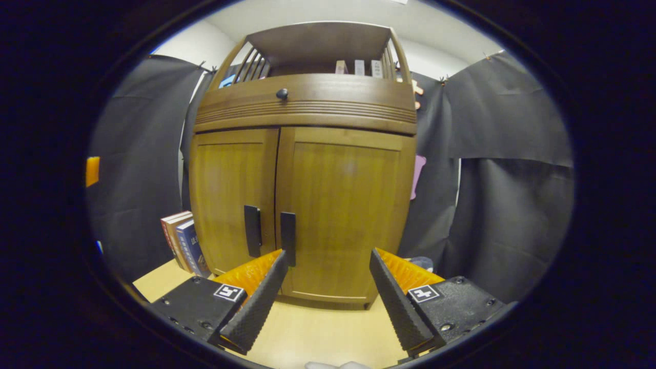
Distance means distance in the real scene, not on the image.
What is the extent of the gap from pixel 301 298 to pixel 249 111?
2.184 feet

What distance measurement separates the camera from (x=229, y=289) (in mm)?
66

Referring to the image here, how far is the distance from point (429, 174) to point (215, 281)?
3.390 feet

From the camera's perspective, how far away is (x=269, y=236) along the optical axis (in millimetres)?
348

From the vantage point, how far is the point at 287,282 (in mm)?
375

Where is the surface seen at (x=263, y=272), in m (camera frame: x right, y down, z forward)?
(-0.051, 0.074, 0.103)

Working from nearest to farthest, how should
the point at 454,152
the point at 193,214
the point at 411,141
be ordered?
the point at 411,141 → the point at 193,214 → the point at 454,152

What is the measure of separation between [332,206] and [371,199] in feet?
0.262

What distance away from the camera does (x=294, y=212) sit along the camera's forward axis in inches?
13.05

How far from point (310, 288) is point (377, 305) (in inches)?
11.40

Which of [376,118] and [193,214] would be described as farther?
[193,214]

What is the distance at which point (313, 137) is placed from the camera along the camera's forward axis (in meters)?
0.302

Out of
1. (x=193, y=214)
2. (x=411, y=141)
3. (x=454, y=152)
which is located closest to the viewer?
(x=411, y=141)

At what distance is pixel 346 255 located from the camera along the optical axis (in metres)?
0.340

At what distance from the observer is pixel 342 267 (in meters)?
0.348

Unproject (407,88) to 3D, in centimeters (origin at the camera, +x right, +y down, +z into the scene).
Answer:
(17.7, -25.5, 27.2)

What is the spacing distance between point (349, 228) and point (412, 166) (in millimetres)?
191

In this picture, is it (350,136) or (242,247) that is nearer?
(350,136)

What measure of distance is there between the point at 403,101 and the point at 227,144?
1.348ft

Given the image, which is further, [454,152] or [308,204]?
[454,152]

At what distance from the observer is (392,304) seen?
0.245ft

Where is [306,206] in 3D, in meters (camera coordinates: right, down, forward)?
(-0.047, 0.042, 0.327)

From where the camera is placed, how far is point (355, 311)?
40.2cm
